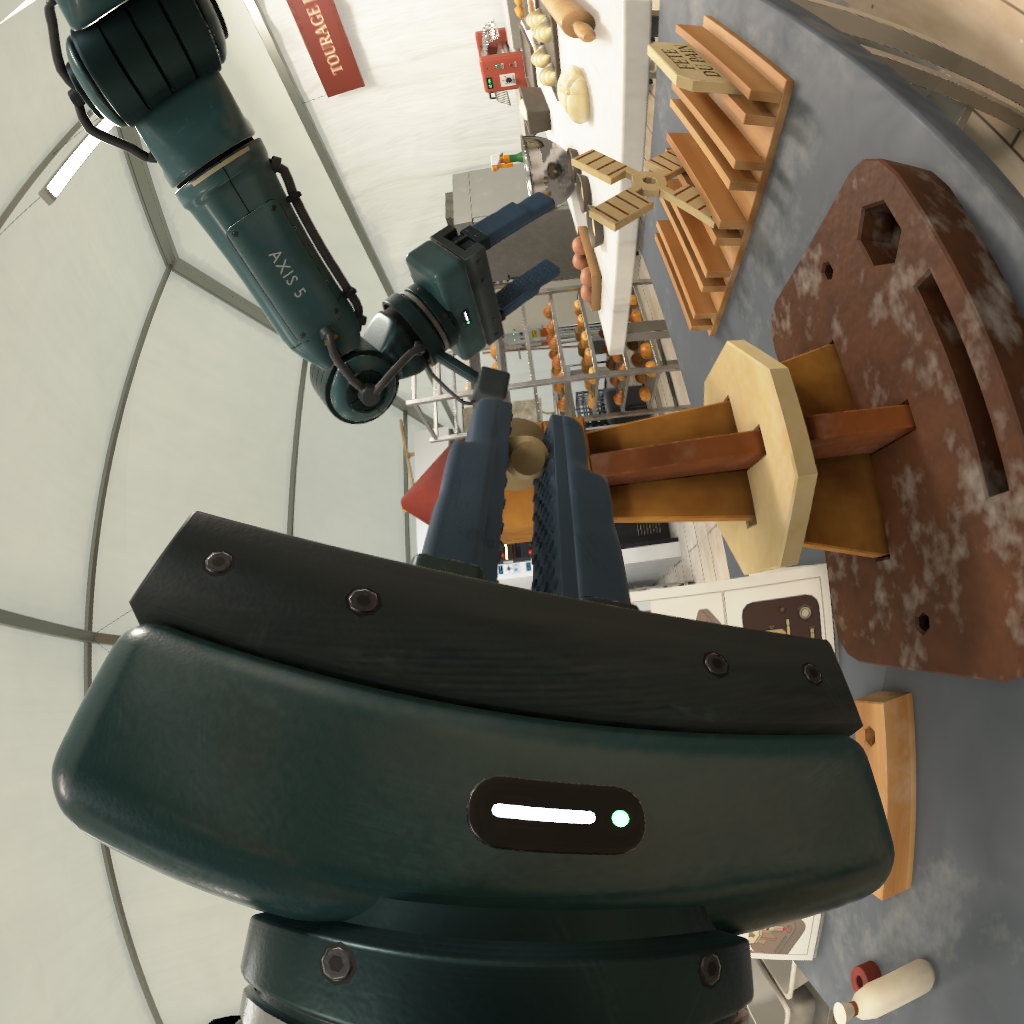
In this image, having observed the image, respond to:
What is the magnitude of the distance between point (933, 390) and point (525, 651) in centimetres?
23.0

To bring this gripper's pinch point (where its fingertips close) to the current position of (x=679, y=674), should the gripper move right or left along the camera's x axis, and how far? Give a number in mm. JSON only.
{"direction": "right", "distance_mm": 20}

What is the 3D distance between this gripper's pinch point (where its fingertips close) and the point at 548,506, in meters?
0.04

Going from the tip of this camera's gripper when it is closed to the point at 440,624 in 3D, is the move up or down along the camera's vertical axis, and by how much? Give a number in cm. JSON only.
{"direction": "down", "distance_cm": 3.8}

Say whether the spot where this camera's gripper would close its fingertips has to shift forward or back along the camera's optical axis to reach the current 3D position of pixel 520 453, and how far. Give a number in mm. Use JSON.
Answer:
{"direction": "back", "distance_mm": 23}

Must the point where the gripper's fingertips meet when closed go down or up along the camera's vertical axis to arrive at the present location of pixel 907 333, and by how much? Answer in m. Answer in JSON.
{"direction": "up", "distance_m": 0.062}

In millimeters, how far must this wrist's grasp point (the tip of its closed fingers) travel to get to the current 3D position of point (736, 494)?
140

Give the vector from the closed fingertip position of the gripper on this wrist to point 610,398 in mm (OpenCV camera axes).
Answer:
(966, -1094, 4530)

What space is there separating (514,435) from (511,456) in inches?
1.29

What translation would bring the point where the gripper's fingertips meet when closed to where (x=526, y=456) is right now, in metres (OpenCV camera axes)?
(0.000, 0.009, -0.023)

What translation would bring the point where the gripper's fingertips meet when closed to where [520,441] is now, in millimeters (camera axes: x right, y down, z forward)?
(-1, 5, -23)

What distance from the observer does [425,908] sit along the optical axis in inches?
1.26

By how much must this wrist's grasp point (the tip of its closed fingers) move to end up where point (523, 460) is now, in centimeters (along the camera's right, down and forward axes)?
(-0.1, 1.0, -2.3)

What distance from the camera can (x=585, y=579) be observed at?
0.299ft

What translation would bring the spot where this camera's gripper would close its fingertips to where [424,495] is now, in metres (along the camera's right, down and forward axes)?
(-0.047, 0.016, 0.091)

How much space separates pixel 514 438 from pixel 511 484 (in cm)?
3.0

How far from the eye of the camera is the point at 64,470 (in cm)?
256.5

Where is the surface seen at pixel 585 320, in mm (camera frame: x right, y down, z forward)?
(387, -1008, 2432)

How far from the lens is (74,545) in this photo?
8.898 ft

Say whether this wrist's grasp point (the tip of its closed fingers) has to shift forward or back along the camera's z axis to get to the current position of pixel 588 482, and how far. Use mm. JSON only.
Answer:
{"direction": "back", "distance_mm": 33}
